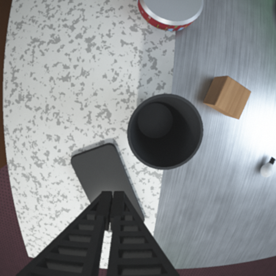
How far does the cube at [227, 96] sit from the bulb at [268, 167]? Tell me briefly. Roughly 15.9 cm.
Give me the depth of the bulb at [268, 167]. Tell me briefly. 28.7 cm from the camera.
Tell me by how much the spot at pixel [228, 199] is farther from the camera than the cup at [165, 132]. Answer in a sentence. The spot at pixel [228, 199] sits 4.2 cm further back.
